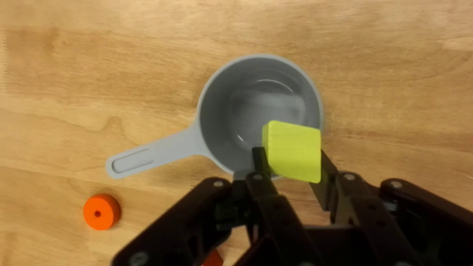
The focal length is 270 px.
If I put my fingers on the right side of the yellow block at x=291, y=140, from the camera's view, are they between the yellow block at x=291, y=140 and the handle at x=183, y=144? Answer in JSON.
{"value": "no"}
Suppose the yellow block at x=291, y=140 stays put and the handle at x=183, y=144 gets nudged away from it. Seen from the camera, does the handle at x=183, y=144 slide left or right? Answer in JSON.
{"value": "left"}
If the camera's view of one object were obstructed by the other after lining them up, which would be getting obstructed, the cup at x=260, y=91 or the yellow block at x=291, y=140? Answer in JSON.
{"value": "the cup"}
